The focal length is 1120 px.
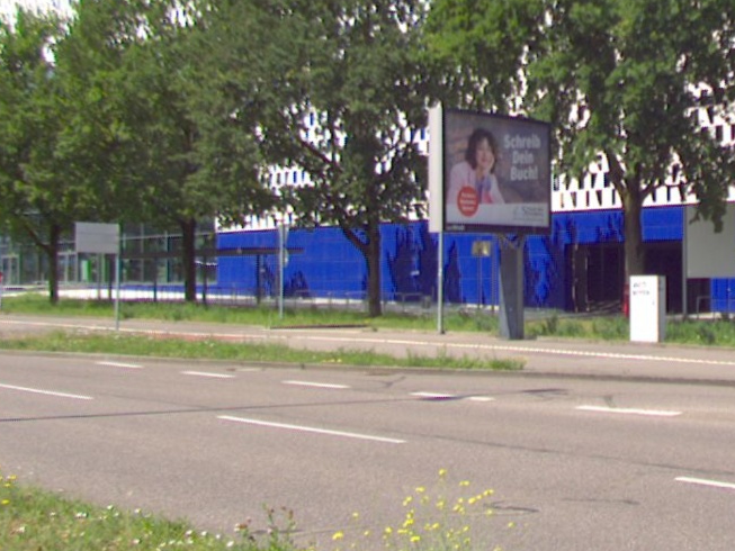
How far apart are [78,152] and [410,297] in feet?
61.0

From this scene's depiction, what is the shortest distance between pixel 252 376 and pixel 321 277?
41.3 meters

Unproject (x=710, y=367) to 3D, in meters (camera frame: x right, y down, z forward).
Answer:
(6.61, 1.73, 20.92)

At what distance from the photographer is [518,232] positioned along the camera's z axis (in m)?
27.4

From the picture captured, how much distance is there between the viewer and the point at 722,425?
37.9 feet

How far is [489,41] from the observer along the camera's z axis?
31669 mm

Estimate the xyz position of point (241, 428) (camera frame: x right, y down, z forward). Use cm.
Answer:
(-127, 157, 1230)

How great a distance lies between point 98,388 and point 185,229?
29.4 meters

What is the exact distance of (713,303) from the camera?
54.3 metres

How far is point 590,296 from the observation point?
63650mm

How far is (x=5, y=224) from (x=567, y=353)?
3764 cm

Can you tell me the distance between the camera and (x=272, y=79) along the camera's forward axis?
36798 mm

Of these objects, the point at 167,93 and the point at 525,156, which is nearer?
the point at 525,156

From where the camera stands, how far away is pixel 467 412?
1380cm

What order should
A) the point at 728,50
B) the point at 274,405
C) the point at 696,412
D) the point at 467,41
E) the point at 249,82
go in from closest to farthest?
the point at 696,412 < the point at 274,405 < the point at 728,50 < the point at 467,41 < the point at 249,82

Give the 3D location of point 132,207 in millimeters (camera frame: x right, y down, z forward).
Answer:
(-9347, -2731, 48250)

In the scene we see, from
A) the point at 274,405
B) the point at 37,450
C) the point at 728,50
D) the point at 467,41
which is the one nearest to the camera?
the point at 37,450

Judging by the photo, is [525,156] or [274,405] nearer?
[274,405]

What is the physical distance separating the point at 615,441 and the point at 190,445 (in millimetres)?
3981

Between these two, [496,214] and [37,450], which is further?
[496,214]

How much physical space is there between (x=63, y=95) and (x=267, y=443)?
3843 cm

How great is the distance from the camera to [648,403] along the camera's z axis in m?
14.7

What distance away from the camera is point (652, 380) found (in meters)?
18.3
